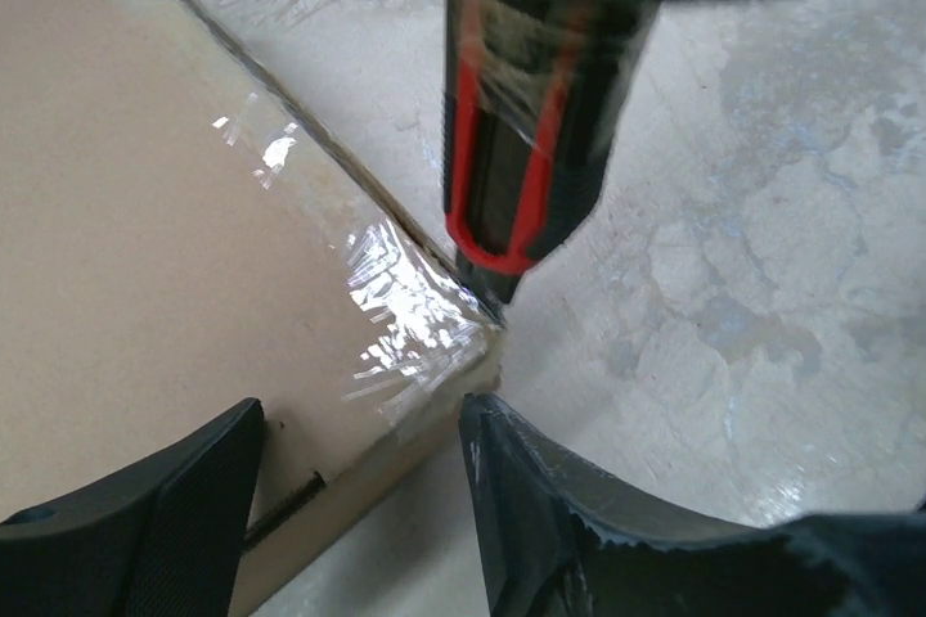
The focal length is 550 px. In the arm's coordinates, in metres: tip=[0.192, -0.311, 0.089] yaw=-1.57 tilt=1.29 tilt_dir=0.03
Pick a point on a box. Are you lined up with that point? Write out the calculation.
Box: pixel (133, 260)
Going straight down, the gripper lands at: (371, 403)
Gap right in the image: about -0.081 m
Gap up in the image: about 0.052 m
Image right, in the arm's axes = (cos(yaw), sin(yaw)) = (cos(-1.57), sin(-1.57)) = (0.001, -1.000)
Image up, in the arm's axes = (-sin(yaw), cos(yaw)) = (1.000, 0.001)
Move = gap right * image right + gap up * image up = -0.081 * (0.001, -1.000) + 0.052 * (1.000, 0.001) = (0.052, 0.081) m
Goal = tip + move = (0.192, -0.311) + (0.052, 0.081) = (0.244, -0.230) m
Length of the move = sqrt(0.052^2 + 0.081^2) = 0.096 m
Lined up (within 0.02 m)? 0.096 >= 0.02, so no
